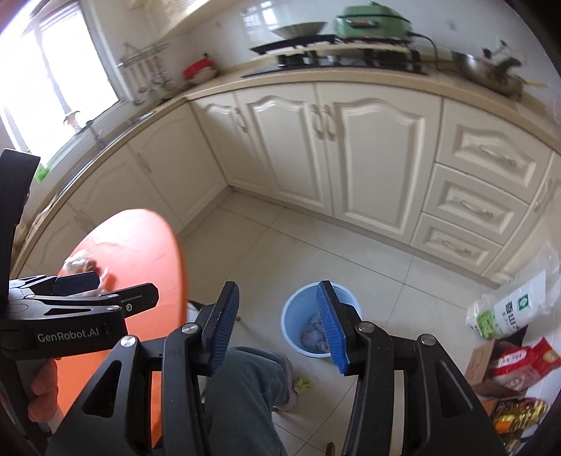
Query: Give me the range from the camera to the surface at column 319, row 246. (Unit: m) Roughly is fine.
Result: 1.08 m.
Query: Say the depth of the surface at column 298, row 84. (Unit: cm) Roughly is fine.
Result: 61 cm.
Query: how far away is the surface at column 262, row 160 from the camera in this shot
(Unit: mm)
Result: 1061 mm.
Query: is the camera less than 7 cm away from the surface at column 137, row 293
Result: No.
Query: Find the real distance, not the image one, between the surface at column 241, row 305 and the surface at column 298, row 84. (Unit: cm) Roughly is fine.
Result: 95 cm.
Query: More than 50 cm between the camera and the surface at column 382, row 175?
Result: Yes.
